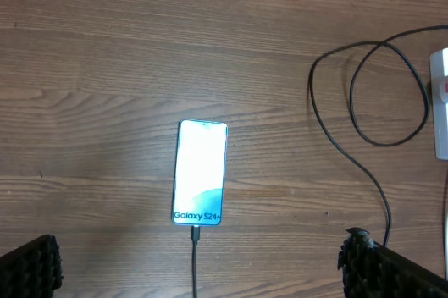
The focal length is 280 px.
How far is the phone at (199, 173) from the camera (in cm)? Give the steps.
Actual size ~ 15.6 cm
Opposite edges: (196, 224), (203, 121)
Size in pixels = sqrt((203 - 196)**2 + (224 - 121)**2) = 103 px
Depth = focal length * actual size / size in pixels = 280 * 15.6 / 103 = 42.4 cm
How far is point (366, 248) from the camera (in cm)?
8.5
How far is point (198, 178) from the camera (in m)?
0.417
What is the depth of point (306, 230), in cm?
45.4
